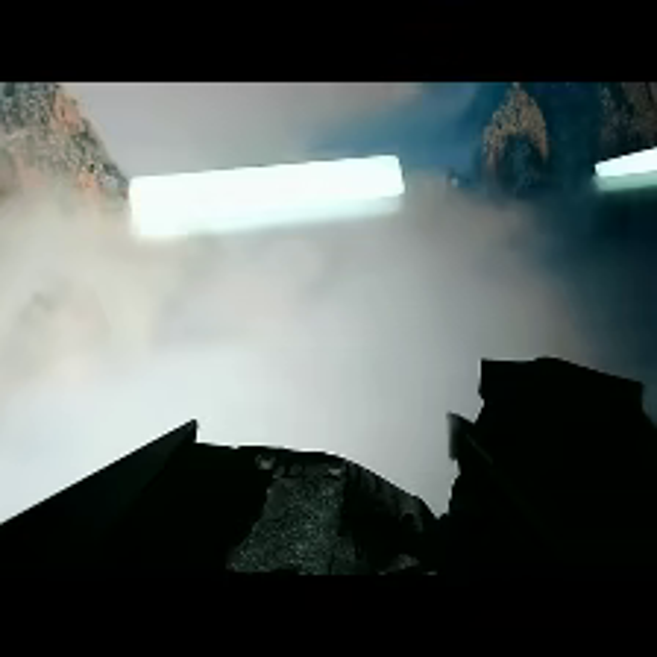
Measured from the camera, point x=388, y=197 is 631 millimeters away.
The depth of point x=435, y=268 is 634 millimeters.
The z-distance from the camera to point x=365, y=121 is 630 millimeters.
